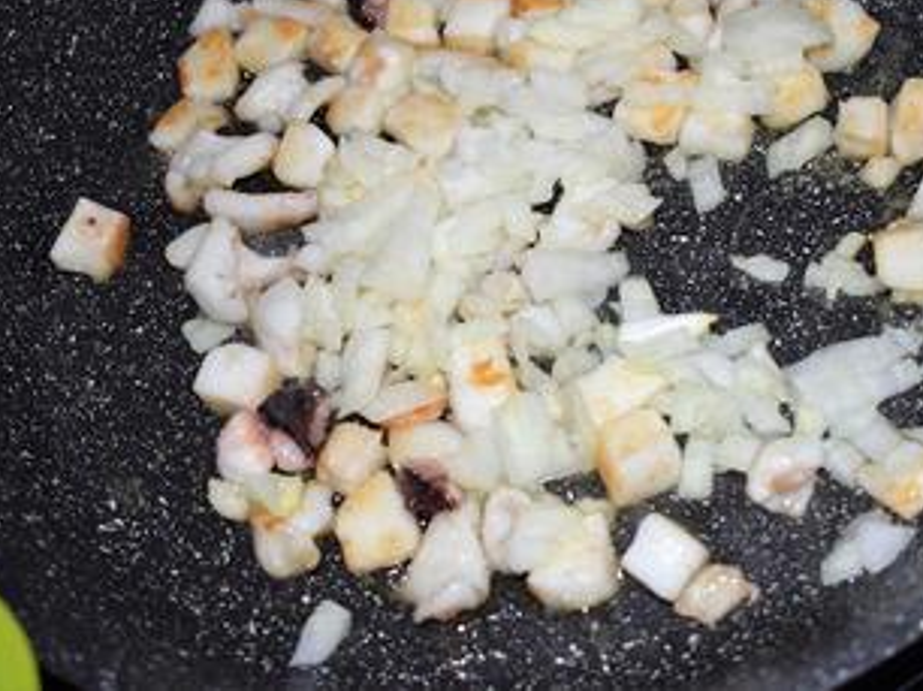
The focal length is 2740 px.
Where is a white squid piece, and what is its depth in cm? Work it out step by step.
Pixel: (263, 209)
Opposite edges: (206, 206), (318, 209)
Size in pixels = sqrt((318 - 206)**2 + (209 - 206)**2) = 112 px
True size ~ 2.4 cm
Depth = focal length * true size / size in pixels = 2740 * 2.4 / 112 = 58.7 cm
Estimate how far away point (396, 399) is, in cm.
55.3
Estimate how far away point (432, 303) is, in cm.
56.1
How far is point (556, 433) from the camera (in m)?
0.55
